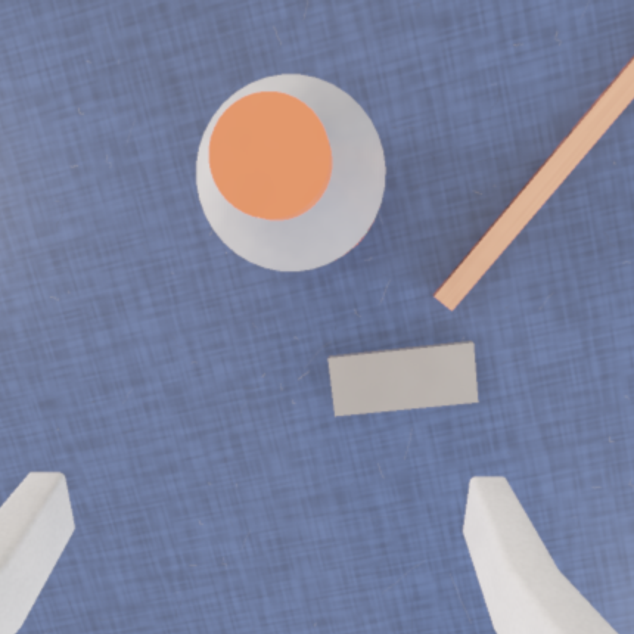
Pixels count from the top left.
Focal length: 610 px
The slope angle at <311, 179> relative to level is 0 deg.
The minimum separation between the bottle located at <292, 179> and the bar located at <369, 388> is 2 inches.
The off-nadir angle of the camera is 8 deg.
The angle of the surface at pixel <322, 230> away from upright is 30 deg.
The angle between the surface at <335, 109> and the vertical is 30 deg.
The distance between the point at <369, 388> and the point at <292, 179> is 7 inches.
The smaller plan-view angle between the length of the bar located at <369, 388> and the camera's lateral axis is 7 deg.
